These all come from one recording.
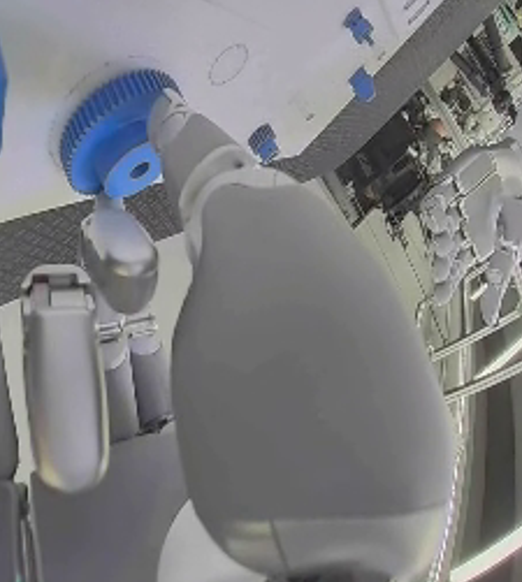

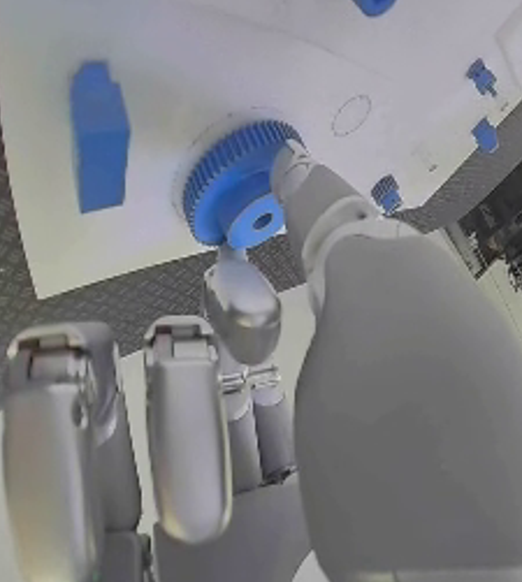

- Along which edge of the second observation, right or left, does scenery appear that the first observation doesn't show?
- Left
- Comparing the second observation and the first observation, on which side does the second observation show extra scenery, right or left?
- Left
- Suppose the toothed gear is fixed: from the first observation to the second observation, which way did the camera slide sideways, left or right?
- Left
